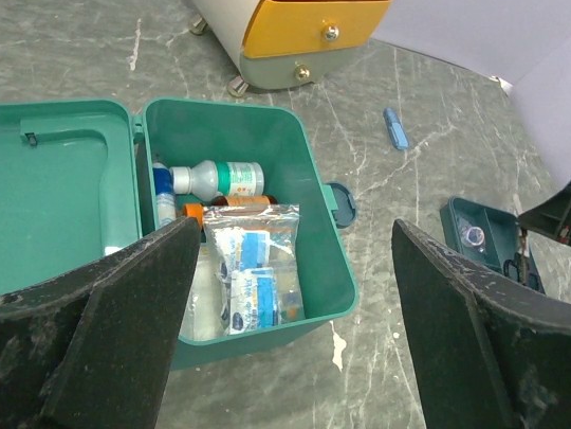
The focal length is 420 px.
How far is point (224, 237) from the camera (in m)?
0.37
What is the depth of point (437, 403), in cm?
9.8
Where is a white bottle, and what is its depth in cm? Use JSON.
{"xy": [209, 180], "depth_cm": 44.0}
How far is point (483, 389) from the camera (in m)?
0.07
